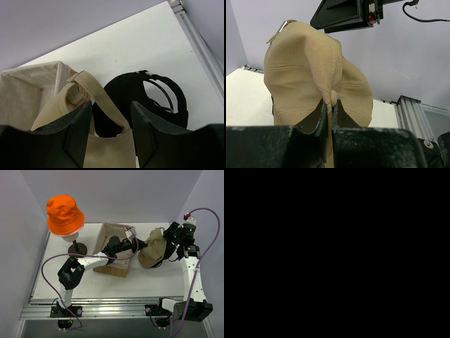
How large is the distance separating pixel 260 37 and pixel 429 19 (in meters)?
0.63

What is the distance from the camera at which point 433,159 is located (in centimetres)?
37.6

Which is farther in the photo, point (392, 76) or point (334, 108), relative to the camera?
point (392, 76)

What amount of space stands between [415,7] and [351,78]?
0.40 metres

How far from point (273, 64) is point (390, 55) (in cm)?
45.8

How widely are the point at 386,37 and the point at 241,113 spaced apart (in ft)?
1.79

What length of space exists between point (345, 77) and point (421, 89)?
1.795 feet

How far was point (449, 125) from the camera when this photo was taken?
54.2cm

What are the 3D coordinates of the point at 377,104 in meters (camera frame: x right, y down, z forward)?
(0.166, 0.079, 0.565)

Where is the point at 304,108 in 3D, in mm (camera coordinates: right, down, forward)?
(-35, 24, 149)

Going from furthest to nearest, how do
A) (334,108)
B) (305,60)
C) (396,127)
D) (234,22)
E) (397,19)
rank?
1. (234,22)
2. (396,127)
3. (397,19)
4. (305,60)
5. (334,108)

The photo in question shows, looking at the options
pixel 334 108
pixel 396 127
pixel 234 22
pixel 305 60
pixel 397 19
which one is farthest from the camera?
pixel 234 22

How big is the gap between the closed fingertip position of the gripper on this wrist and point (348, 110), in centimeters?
2.7

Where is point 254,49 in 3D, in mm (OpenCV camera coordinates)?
(-366, -162, 605)

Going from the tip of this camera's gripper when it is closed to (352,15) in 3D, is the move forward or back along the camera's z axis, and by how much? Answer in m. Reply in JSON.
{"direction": "forward", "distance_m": 0.025}

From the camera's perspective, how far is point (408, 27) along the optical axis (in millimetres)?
454

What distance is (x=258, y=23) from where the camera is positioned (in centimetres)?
53.1

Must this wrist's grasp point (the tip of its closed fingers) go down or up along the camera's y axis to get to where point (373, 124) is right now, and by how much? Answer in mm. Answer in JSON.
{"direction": "down", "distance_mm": 119}

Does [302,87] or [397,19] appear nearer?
[302,87]

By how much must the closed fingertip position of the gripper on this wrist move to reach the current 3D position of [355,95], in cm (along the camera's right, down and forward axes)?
(2.9, -0.5, 3.0)

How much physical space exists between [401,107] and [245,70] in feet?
2.31

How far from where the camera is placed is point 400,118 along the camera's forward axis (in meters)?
0.55

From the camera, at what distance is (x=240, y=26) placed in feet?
1.80

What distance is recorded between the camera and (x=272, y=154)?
0.098ft

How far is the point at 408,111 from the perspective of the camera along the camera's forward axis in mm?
566

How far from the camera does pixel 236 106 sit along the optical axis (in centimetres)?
45.0

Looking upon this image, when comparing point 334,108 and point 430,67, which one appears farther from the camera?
point 430,67
